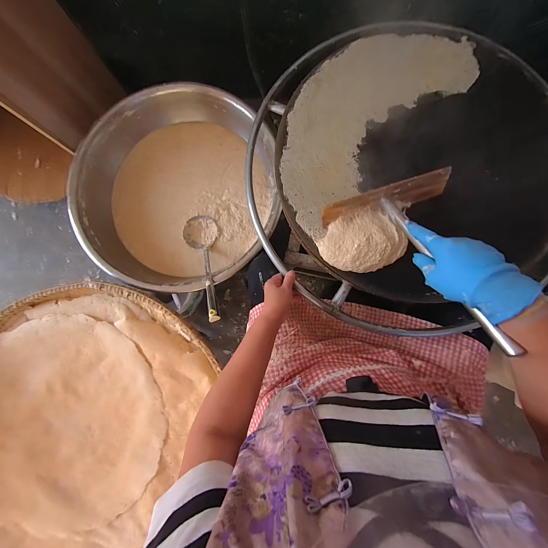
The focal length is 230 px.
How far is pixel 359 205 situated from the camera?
0.431 meters

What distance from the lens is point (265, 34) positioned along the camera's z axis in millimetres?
847

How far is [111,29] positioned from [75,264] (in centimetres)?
92.6

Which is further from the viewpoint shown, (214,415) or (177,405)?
(177,405)

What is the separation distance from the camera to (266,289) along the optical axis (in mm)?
477

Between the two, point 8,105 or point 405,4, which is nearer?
point 8,105

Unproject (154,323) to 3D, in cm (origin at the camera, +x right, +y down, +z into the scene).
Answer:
(-32.6, 13.4, 63.3)

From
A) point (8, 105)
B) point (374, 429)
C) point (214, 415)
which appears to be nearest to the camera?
point (374, 429)

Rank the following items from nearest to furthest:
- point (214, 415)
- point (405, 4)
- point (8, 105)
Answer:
point (214, 415)
point (8, 105)
point (405, 4)

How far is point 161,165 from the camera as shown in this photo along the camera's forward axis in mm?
737

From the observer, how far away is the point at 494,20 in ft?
2.300

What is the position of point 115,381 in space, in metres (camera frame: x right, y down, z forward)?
(-0.422, 0.287, 0.619)

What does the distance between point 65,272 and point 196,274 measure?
2.493 ft

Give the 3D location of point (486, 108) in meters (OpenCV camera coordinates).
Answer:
(0.434, -0.338, 0.475)

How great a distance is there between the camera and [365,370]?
1.309 feet

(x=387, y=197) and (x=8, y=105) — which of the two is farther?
(x=8, y=105)

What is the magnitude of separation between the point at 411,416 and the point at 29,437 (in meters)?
0.921

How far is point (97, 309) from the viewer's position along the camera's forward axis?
0.628 meters

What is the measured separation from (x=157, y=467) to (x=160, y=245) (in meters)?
0.609

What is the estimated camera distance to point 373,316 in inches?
22.77

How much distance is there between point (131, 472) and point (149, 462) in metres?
0.064

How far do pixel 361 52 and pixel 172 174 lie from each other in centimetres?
59.3

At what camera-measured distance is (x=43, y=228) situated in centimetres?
103.4
